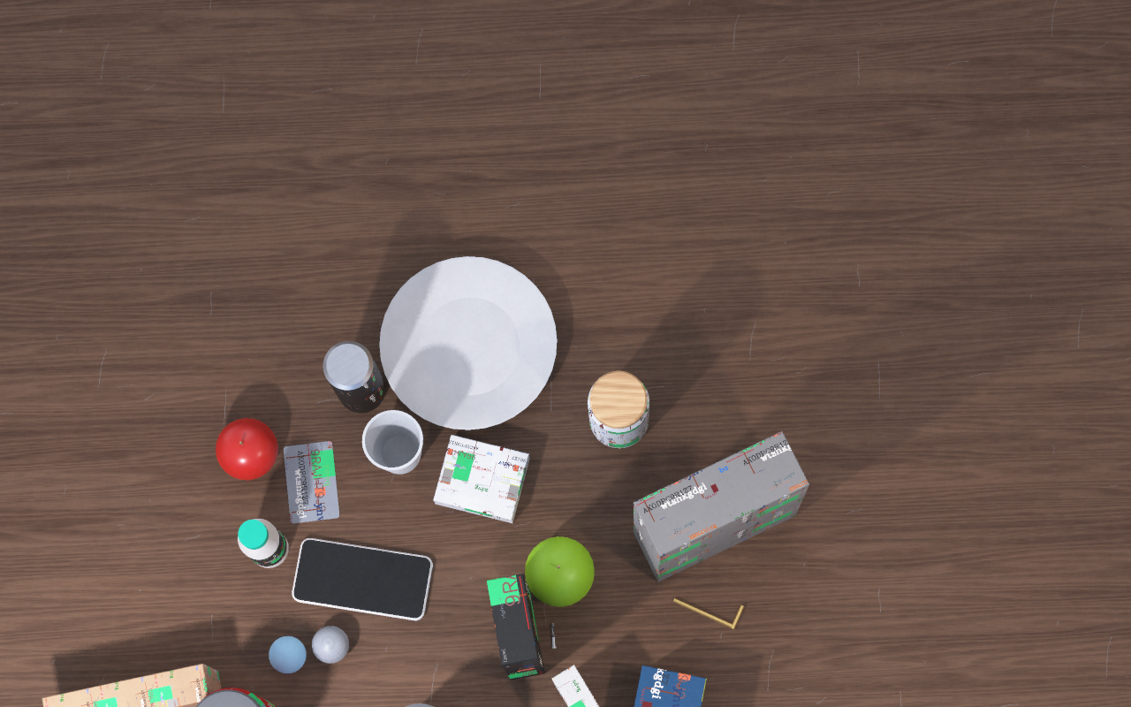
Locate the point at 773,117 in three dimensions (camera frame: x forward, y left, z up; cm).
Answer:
(264.5, -23.5, 26.5)

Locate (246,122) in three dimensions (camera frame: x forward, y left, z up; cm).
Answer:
(266.2, 36.2, 26.2)

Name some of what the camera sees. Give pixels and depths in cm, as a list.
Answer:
- card (311, 482): 257.0 cm
- can (354, 376): 245.7 cm

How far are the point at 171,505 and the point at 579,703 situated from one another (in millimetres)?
504

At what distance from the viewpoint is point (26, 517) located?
2571 millimetres

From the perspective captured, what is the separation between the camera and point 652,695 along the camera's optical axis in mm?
2452

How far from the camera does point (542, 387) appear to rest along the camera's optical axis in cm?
256.2

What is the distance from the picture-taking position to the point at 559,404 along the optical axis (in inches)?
101.62

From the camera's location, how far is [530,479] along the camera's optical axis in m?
2.564

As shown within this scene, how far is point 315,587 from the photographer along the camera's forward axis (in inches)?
99.88

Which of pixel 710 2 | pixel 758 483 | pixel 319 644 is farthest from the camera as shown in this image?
pixel 710 2

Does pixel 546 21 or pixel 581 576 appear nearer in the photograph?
pixel 581 576

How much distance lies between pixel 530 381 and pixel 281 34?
0.501 meters

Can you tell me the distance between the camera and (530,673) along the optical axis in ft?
8.159

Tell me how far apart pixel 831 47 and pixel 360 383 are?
673mm

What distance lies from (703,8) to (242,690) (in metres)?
0.927

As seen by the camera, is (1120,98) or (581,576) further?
(1120,98)

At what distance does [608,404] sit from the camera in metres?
2.457
